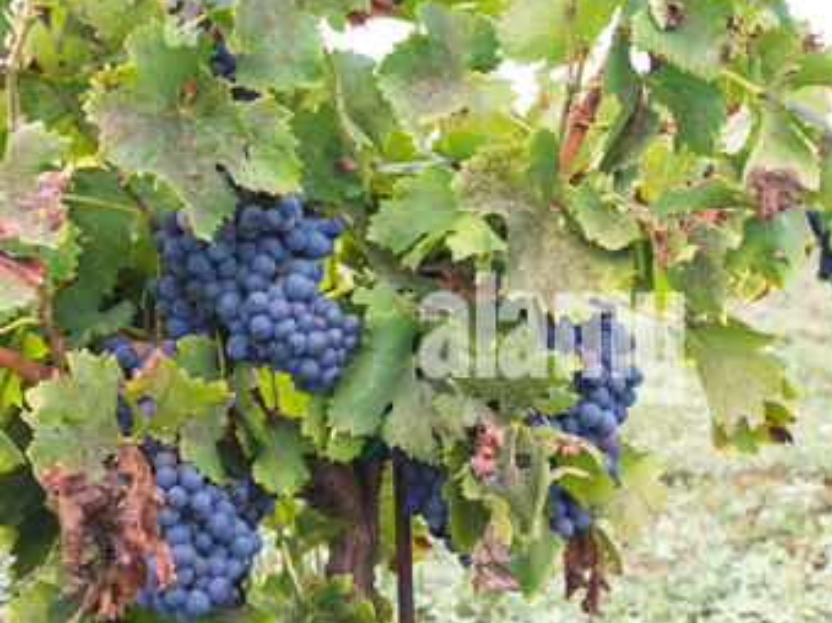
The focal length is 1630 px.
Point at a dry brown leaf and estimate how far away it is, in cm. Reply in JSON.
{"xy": [109, 533], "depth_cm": 100.0}
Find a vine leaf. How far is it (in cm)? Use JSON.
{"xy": [190, 126], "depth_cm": 99.9}
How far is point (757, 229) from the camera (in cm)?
115.9
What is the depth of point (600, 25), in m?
1.029
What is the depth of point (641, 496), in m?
1.186
